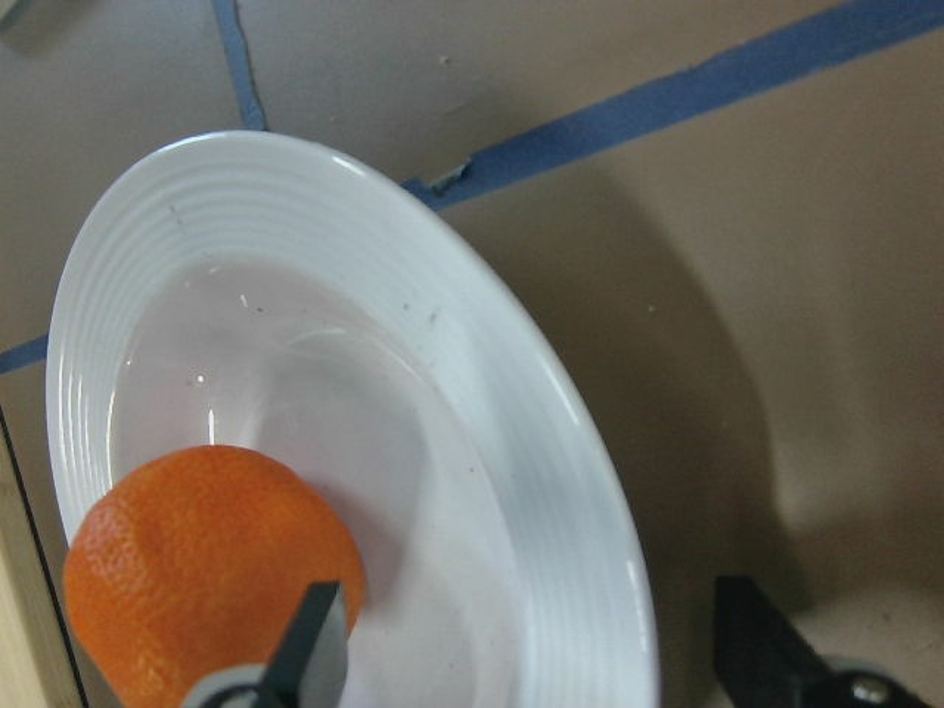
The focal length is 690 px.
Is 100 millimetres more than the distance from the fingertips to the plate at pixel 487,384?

yep

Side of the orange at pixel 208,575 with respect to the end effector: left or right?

left

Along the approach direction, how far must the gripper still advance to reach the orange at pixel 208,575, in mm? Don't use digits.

seven millimetres

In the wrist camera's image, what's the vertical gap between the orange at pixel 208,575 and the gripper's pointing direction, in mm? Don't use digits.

up three millimetres

